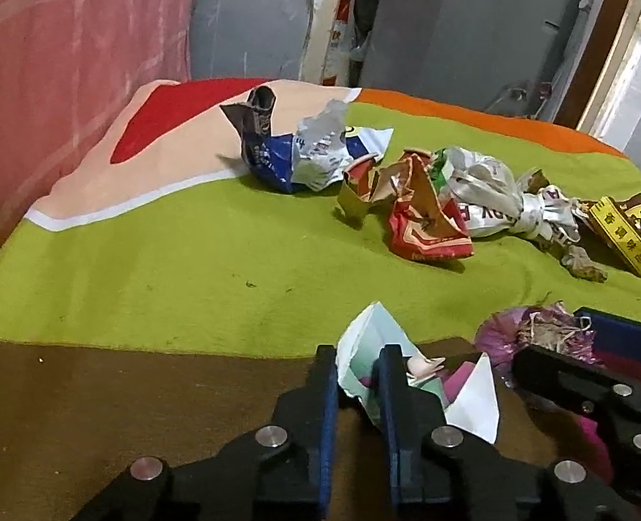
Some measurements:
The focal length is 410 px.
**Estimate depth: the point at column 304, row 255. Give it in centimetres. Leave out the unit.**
16

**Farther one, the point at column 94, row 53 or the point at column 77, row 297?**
point at column 94, row 53

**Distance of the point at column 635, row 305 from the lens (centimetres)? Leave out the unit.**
18

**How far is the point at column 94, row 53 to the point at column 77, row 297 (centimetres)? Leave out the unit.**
19

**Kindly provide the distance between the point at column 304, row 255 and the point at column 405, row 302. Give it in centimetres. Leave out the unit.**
4

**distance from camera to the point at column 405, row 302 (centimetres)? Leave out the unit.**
15

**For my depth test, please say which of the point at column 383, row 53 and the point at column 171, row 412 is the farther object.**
point at column 383, row 53

